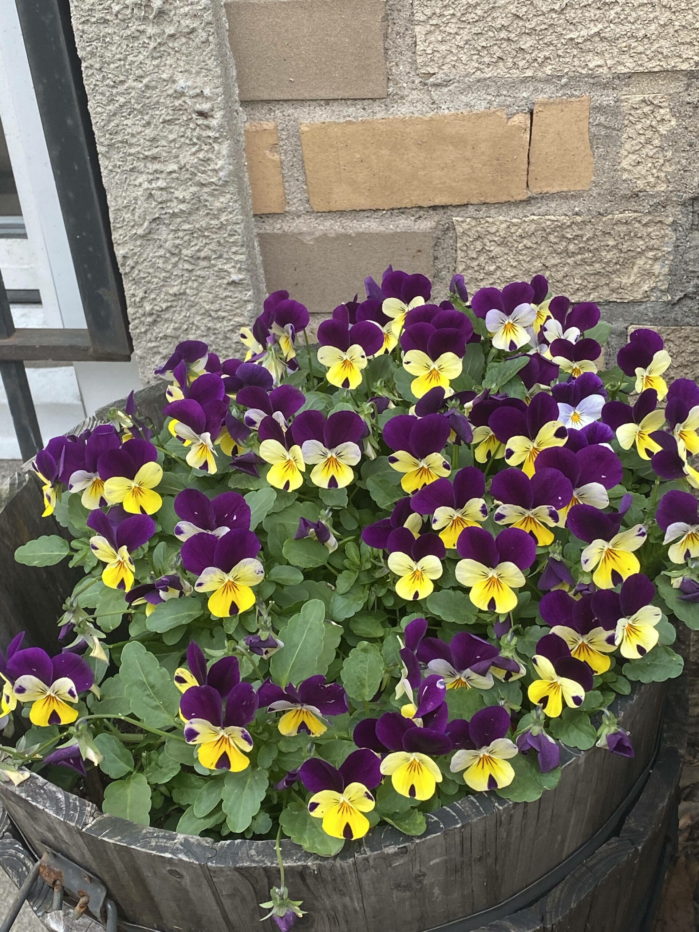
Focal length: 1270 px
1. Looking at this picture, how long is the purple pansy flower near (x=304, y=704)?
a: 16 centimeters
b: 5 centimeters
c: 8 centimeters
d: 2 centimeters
b
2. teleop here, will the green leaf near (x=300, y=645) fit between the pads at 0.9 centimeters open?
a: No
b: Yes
a
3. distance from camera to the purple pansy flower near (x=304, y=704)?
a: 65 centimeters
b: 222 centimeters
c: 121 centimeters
a
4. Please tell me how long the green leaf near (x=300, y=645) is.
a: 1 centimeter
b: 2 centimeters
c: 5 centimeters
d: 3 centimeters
c
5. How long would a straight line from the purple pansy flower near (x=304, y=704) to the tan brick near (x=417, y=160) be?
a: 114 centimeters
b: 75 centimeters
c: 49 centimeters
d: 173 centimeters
c
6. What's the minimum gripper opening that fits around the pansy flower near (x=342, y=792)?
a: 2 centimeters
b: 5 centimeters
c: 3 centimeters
c
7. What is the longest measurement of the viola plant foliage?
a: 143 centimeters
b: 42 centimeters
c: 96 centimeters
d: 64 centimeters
b
